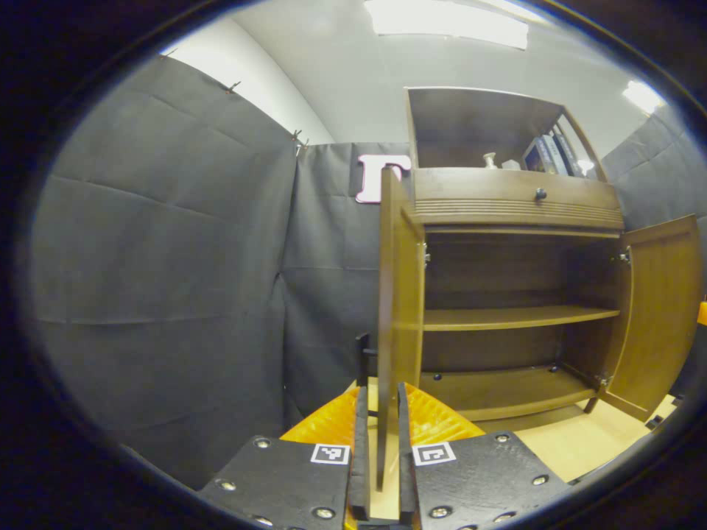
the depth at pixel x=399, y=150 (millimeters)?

1180 mm

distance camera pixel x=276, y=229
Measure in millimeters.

1048 mm

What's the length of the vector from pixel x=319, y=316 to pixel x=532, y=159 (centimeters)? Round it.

116 cm

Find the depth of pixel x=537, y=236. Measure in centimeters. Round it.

43 cm

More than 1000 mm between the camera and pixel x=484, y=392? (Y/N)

N

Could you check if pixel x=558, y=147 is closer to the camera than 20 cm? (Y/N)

N

